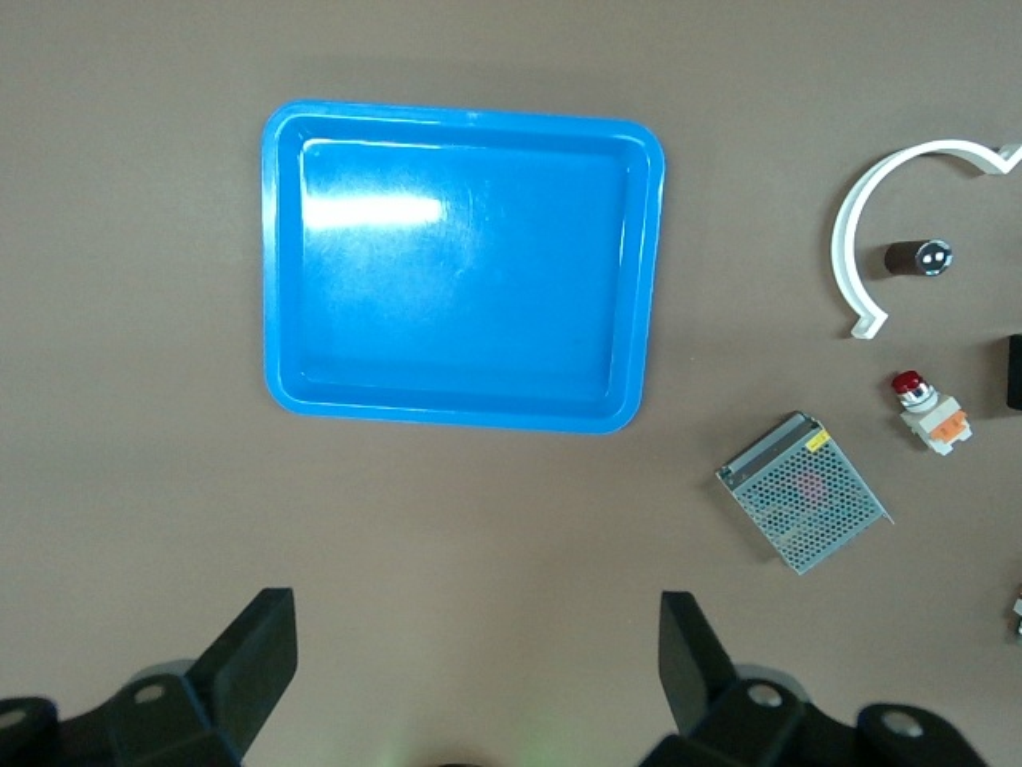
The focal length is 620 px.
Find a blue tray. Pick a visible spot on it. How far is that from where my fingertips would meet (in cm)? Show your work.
Where the fingertips would meet: at (477, 624), depth ≈ 16.4 cm
Blue tray: at (462, 264), depth ≈ 55.4 cm
Forward = object depth - fingertip depth = 55.4 - 16.4 = 39.0 cm
Right of the fingertips ≈ -3.8 cm
Down from the fingertips ≈ -17.5 cm
Total distance = √(forward² + right² + down²) = √(39.0² + (-3.8)² + (-17.5)²) = 42.9 cm
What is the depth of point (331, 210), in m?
0.55
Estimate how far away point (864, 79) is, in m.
0.53
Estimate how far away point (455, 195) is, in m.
0.54
